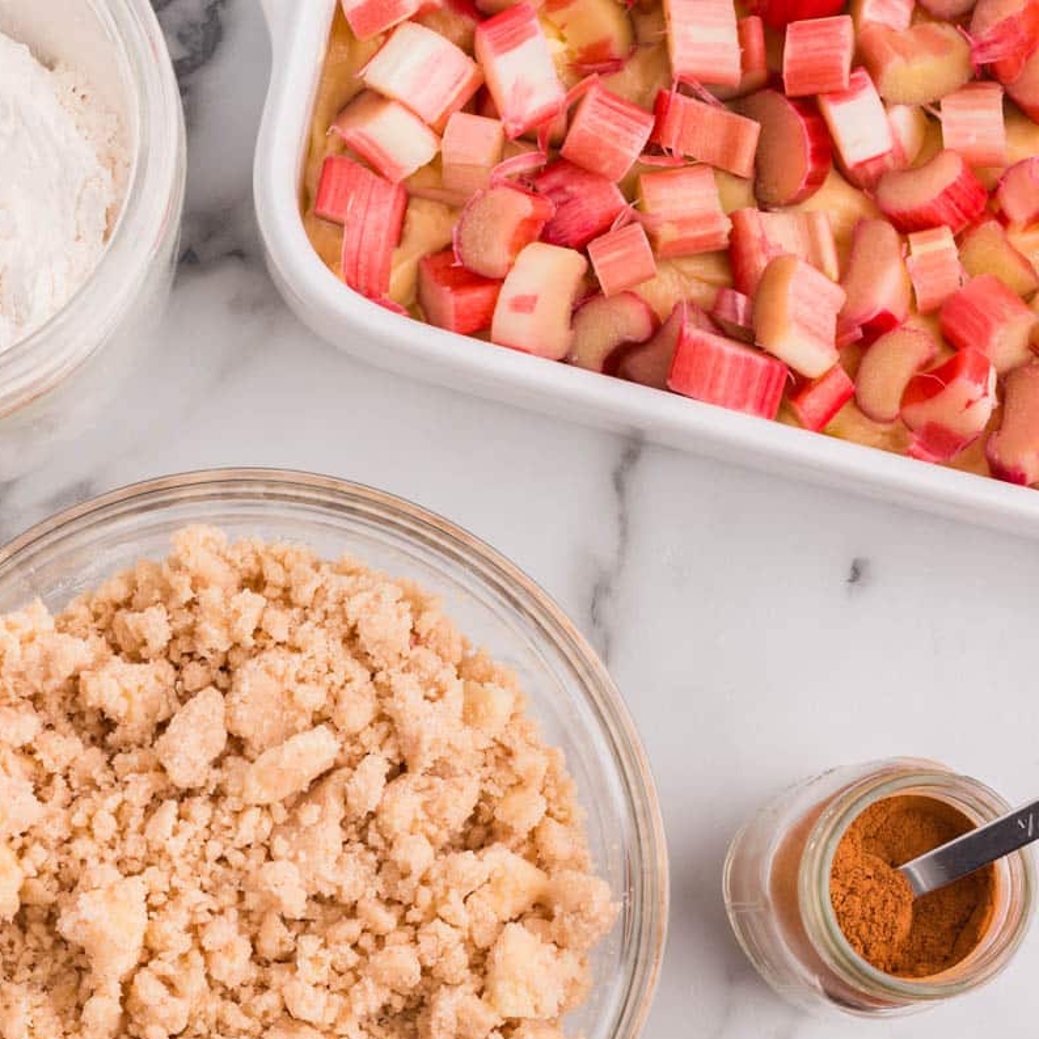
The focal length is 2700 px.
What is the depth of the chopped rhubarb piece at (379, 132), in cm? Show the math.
Opposite edges: (347, 106), (424, 167)
True size ~ 2.4 cm
Size in the image = sqrt((424 - 347)**2 + (167 - 106)**2) = 98 px
Distance = focal length * true size / size in the image = 2700 * 2.4 / 98 = 66.1 cm
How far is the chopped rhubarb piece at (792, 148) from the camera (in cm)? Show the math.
Opposite edges: (771, 89), (771, 208)
True size ~ 2.9 cm
Size in the image = 208 - 89 = 119 px
Distance = focal length * true size / size in the image = 2700 * 2.9 / 119 = 65.8 cm
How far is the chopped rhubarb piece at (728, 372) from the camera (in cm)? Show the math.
Opposite edges: (672, 357), (785, 390)
True size ~ 2.8 cm
Size in the image = sqrt((785 - 672)**2 + (390 - 357)**2) = 118 px
Distance = focal length * true size / size in the image = 2700 * 2.8 / 118 = 64.1 cm
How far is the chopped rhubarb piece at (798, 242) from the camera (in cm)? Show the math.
Opposite edges: (729, 251), (837, 251)
True size ~ 2.6 cm
Size in the image = 837 - 729 = 108 px
Distance = focal length * true size / size in the image = 2700 * 2.6 / 108 = 65.0 cm
